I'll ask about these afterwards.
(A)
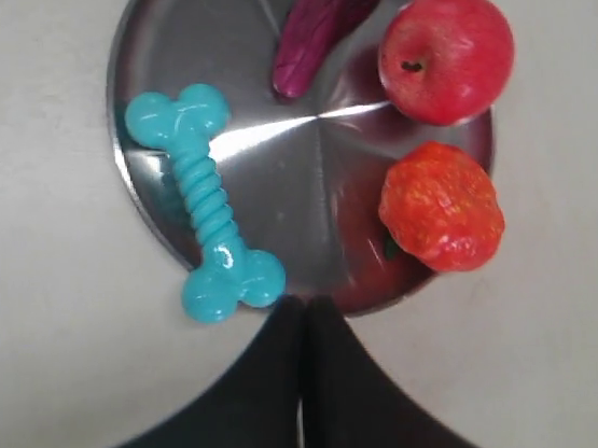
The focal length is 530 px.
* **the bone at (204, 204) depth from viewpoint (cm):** 29.3
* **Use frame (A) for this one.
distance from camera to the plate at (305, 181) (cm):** 34.9
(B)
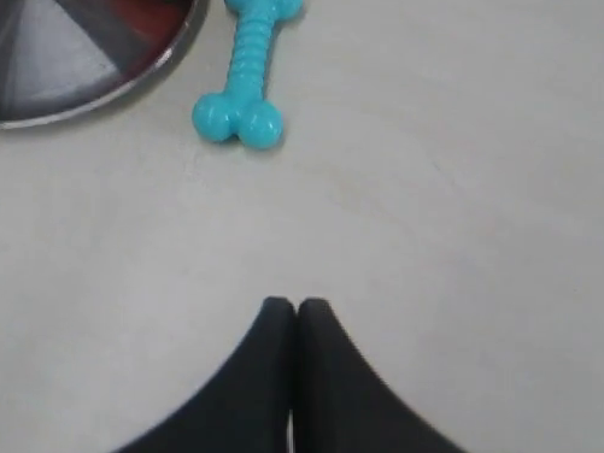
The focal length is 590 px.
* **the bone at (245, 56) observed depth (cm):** 39.7
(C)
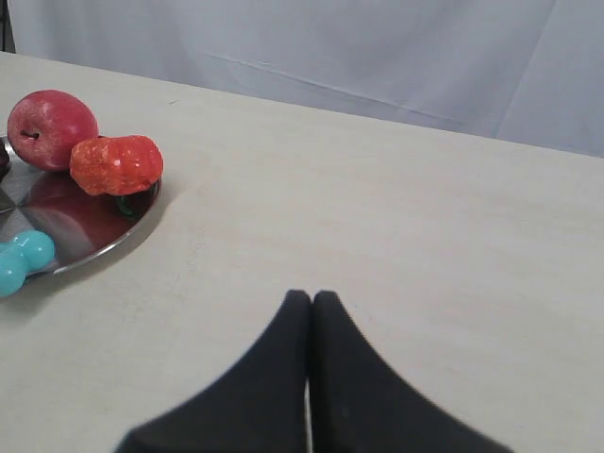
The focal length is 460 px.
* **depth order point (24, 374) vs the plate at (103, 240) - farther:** plate at (103, 240)
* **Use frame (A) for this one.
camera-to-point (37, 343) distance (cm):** 29.4
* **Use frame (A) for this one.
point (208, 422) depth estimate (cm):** 6.8
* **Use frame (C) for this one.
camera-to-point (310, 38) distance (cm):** 100.9
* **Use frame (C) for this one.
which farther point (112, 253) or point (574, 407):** point (112, 253)
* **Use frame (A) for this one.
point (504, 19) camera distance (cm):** 31.5
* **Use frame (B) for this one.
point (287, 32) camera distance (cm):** 43.2
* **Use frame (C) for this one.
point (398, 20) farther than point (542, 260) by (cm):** 52.2
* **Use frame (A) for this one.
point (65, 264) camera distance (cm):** 30.0
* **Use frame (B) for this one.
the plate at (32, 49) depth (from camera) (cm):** 41.4
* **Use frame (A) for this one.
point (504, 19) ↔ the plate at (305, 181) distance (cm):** 15.4
